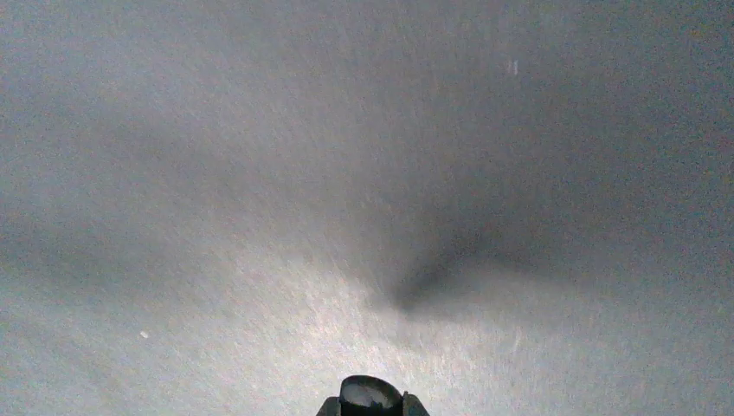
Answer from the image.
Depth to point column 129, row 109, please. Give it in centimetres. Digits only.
15.4
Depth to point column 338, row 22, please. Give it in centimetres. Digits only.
13.6
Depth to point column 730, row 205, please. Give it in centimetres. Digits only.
12.1
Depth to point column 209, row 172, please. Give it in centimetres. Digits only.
15.1
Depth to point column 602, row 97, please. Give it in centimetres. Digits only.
12.4
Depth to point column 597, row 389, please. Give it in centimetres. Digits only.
13.6
